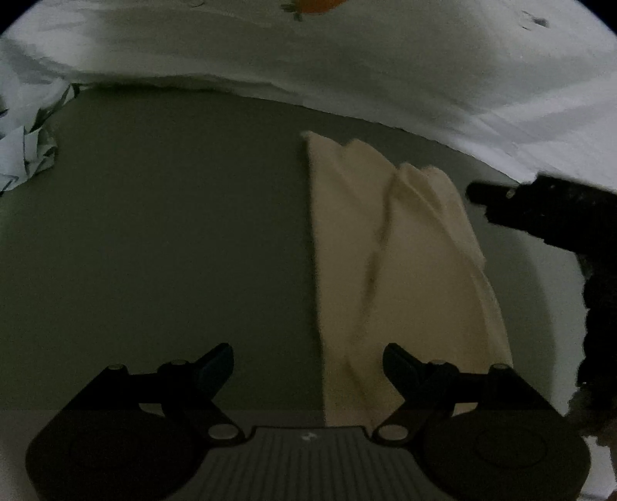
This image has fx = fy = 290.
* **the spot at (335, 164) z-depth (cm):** 24
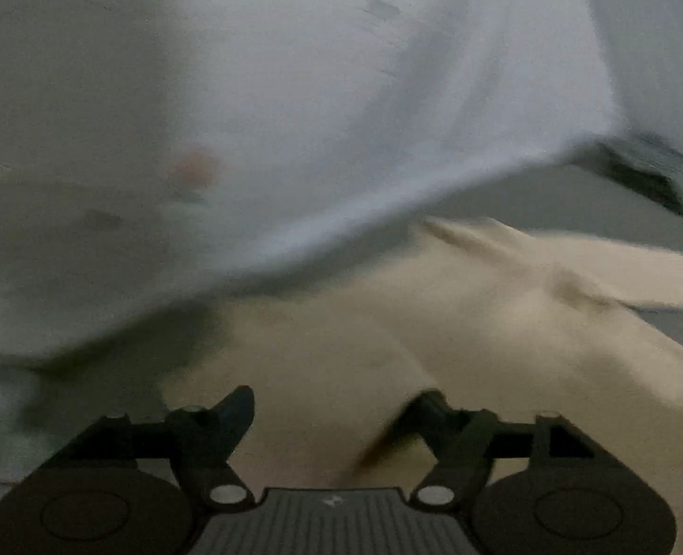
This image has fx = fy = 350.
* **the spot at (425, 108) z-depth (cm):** 43
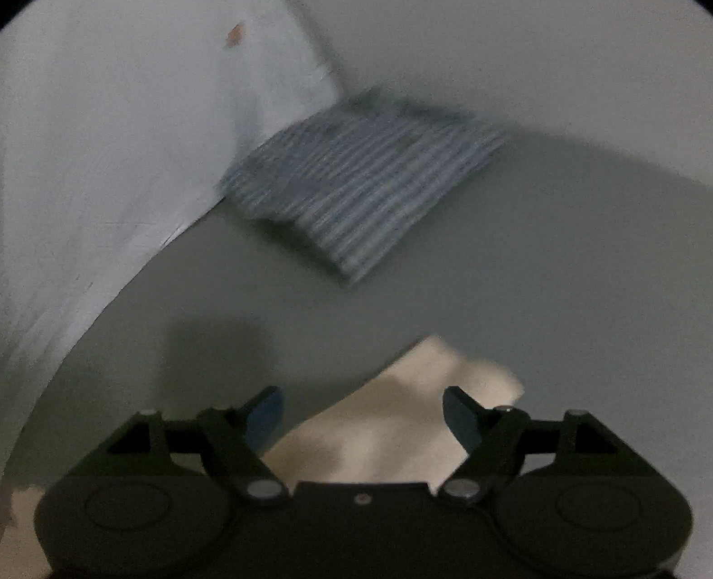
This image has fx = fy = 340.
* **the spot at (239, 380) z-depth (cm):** 21
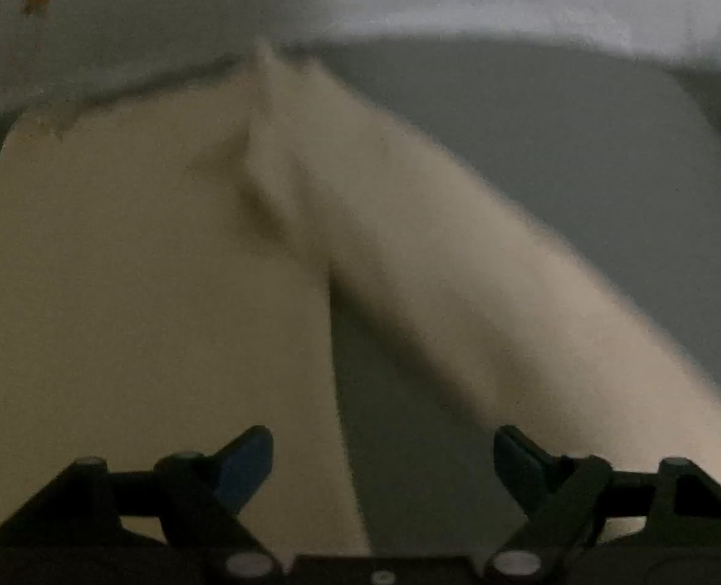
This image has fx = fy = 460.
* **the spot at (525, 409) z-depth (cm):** 20
